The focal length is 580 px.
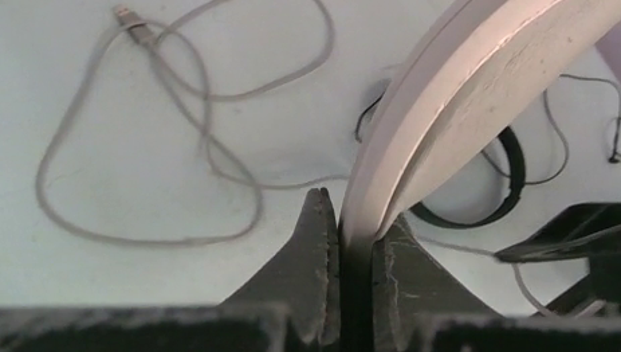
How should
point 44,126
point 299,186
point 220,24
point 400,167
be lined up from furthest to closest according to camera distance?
point 220,24
point 299,186
point 44,126
point 400,167

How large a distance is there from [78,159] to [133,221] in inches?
2.85

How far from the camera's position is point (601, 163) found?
72.4cm

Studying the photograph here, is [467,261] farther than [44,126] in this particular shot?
Yes

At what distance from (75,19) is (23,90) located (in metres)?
0.089

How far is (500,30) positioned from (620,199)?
2.360ft

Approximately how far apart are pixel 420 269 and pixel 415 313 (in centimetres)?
1.9

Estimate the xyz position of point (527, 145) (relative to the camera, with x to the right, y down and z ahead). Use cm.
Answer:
(27.1, -3.7, 69.3)

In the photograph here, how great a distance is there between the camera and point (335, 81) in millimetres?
637

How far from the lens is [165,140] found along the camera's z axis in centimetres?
55.1

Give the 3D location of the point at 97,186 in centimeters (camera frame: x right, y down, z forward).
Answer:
(-18.1, 0.8, 51.7)

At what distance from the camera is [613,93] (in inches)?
30.91

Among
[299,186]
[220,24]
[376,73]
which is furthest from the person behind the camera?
[376,73]

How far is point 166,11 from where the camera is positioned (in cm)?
60.2

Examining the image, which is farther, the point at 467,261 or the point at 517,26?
the point at 467,261

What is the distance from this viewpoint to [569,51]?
11.5 centimetres

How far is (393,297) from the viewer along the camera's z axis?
0.082 m

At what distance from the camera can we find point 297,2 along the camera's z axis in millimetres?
661

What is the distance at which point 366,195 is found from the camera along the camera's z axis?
0.349ft

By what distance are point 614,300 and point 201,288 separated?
328 millimetres

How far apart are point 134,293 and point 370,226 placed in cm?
42.5

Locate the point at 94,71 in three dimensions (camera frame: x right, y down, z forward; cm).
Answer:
(-20.0, -9.8, 55.4)
